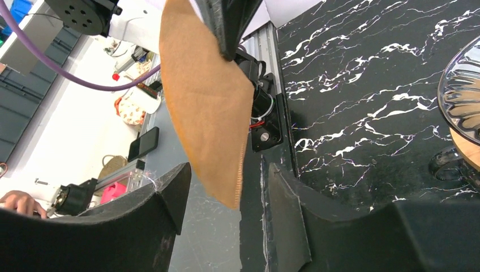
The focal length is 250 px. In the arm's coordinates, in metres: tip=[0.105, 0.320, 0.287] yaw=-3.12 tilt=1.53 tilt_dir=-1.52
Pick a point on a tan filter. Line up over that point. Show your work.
Tan filter: at (207, 85)
Where the gripper would land: (356, 248)
Error right in the image ~ 0.004 m
Error up in the image ~ 0.046 m
Image right, in the arm's axes = (cos(yaw), sin(yaw)) = (cos(-3.12), sin(-3.12)) = (-1.000, -0.022)
Image up, in the arm's axes = (-sin(yaw), cos(yaw)) = (0.022, -1.000)
Move = error right * image right + error up * image up = 0.004 * (-1.000, -0.022) + 0.046 * (0.022, -1.000) = (-0.003, -0.046) m
New position = tip + move = (0.105, 0.320) + (-0.003, -0.046) = (0.102, 0.274) m
Distance to move = sqrt((-0.003)**2 + (-0.046)**2) = 0.046 m
Lined up before moving (within 0.02 m)? 0.046 >= 0.02, so no
